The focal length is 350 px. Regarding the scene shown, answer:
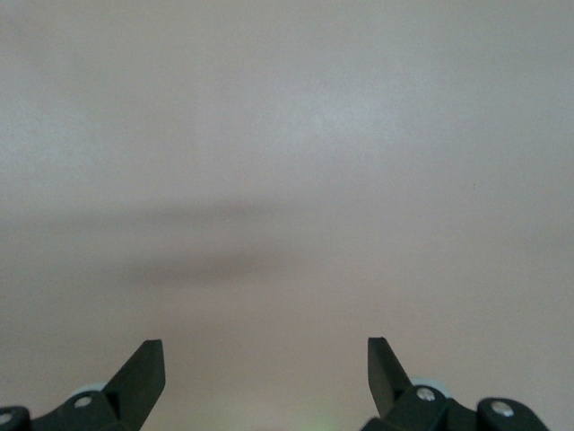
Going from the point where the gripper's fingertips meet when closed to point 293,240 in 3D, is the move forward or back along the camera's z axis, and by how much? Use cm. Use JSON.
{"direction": "forward", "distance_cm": 45.5}

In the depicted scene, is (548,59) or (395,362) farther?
(548,59)

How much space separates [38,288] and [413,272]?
0.682 metres

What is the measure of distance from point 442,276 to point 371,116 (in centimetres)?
31.6

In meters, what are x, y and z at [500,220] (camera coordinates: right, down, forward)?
(0.376, 0.006, 0.615)

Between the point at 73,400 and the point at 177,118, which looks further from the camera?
the point at 177,118

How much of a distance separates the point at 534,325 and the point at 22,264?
3.116 feet

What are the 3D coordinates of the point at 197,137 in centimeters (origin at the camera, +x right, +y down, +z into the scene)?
(-15.5, -13.4, 58.9)

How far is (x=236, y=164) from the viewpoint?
59.7 centimetres

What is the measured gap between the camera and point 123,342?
25.19 inches

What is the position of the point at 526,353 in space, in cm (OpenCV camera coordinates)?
(45.7, 26.2, 66.1)

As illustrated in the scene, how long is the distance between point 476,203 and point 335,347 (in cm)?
36.5

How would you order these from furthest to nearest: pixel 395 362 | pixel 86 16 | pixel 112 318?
pixel 112 318, pixel 86 16, pixel 395 362

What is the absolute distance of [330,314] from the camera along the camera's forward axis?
64.2 centimetres

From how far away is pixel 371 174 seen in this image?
23.70 inches

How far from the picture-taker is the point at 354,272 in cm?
63.0

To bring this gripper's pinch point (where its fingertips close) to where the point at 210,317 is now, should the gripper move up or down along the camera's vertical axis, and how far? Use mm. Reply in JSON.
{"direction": "down", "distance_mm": 125}

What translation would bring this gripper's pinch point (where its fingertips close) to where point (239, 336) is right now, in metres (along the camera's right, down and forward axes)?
(-0.083, 0.162, 0.481)

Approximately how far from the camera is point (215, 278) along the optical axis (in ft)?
2.060

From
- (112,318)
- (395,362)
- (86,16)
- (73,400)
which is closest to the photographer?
(73,400)

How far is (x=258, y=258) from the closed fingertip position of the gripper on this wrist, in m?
0.462

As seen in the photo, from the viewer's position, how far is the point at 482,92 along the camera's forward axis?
22.68 inches

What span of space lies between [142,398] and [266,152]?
49.5 centimetres

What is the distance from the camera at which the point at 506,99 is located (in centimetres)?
57.8

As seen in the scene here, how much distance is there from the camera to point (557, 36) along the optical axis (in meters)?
0.564

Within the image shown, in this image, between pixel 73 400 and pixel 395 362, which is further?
pixel 395 362

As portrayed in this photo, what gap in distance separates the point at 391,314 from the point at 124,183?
535 millimetres
